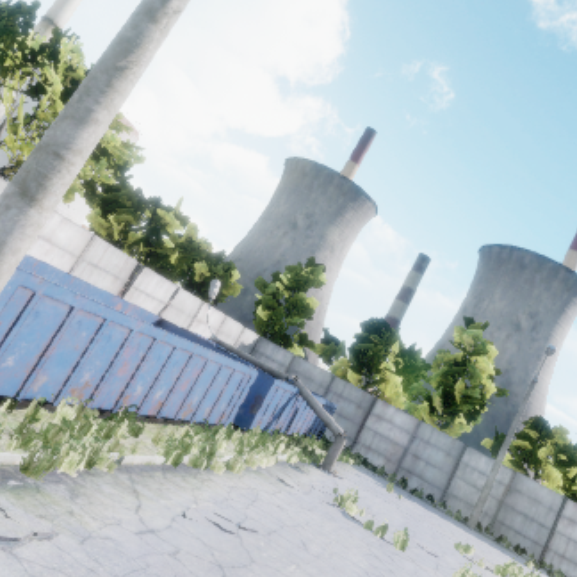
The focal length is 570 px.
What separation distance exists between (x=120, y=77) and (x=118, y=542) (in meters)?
5.67

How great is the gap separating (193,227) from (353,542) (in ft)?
52.1

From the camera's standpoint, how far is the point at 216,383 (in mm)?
17431

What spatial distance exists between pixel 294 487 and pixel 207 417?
3393mm

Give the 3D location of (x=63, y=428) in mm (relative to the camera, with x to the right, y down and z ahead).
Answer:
(-3573, 2245, 9820)

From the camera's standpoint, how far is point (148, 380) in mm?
14088

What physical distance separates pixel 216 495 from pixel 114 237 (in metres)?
15.7

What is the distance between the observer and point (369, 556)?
13.3 meters

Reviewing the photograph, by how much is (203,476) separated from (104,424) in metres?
2.53

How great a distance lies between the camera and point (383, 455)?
33.2m

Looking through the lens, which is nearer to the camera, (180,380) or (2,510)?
(2,510)

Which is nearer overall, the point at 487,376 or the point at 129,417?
the point at 129,417

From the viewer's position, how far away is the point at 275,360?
1443 inches

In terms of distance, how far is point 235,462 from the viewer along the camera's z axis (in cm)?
1530

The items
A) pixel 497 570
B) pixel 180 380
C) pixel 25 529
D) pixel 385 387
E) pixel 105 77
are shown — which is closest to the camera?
pixel 105 77

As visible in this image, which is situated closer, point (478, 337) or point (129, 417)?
point (129, 417)

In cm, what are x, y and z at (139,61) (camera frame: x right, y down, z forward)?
(-139, -219, 556)

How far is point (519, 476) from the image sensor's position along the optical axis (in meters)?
30.8

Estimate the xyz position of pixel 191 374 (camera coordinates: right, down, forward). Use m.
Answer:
(-2.50, 2.29, 15.83)

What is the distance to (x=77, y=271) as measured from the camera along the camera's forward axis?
68.4 ft

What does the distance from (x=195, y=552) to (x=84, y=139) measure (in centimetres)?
604

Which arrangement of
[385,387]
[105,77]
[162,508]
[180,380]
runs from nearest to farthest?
1. [105,77]
2. [162,508]
3. [180,380]
4. [385,387]

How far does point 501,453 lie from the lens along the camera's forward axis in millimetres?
30192
